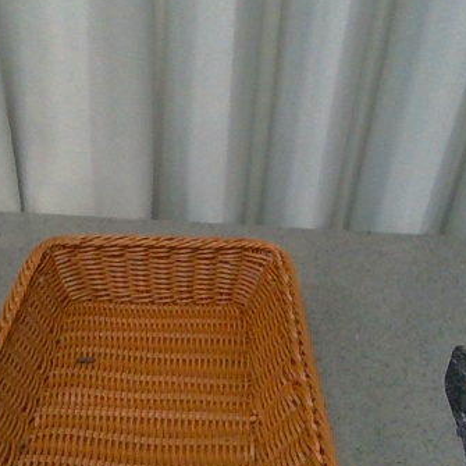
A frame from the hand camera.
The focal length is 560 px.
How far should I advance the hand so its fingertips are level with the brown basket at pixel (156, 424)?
21.1 centimetres.

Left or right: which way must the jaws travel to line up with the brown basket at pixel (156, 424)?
For the brown basket at pixel (156, 424), it's left.

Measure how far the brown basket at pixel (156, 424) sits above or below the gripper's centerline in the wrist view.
Around 25.9 centimetres down, I think.

